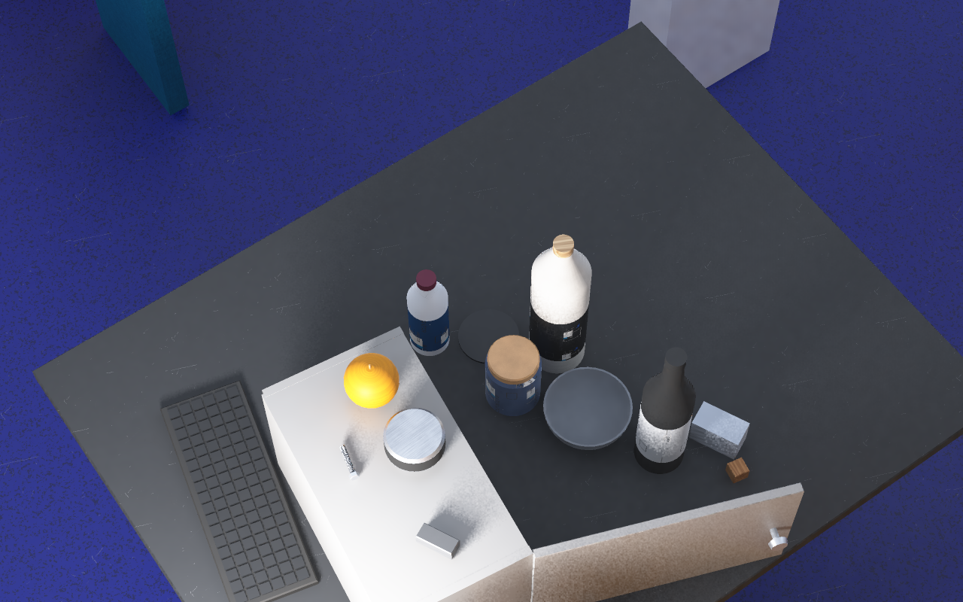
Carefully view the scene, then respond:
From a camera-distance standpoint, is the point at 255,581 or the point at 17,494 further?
the point at 17,494

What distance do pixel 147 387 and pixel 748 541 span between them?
95.1 cm

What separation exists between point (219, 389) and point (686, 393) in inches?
28.86

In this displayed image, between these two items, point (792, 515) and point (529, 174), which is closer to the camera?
point (792, 515)

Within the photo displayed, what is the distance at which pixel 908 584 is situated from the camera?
3.477 metres

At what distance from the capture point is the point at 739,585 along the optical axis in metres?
2.627

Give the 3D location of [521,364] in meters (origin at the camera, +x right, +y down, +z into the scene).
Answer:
(0.060, 0.095, 2.680)

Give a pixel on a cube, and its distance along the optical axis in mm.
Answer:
(737, 470), 2692 mm

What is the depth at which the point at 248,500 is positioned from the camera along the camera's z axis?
268.4 centimetres

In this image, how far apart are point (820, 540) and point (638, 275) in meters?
0.909

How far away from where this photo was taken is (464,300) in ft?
9.422

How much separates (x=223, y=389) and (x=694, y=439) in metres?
0.726

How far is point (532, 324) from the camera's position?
272.7 cm

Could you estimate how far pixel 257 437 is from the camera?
2.736 m

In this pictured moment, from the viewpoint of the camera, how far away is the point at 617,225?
2.942m

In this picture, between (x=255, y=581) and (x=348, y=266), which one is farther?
(x=348, y=266)

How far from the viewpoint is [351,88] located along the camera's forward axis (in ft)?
13.401

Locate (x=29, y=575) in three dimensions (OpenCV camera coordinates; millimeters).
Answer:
(-877, 533, 3495)
